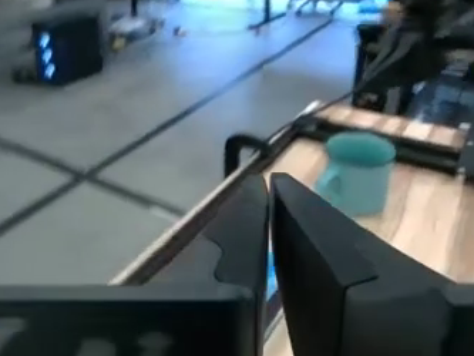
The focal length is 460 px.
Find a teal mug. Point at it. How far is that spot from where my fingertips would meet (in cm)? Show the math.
Where the fingertips would meet: pixel (265, 195), depth ≈ 11.0 cm
Teal mug: pixel (356, 173), depth ≈ 66.6 cm
Ahead = object depth - fingertip depth = 66.6 - 11.0 = 55.6 cm
Right of the fingertips ≈ 18.4 cm
Down from the fingertips ≈ 6.6 cm
Total distance = √(ahead² + right² + down²) = √(55.6² + 18.4² + 6.6²) = 58.9 cm
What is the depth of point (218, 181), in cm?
233.6
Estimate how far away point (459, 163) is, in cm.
80.5
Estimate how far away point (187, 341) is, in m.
0.036
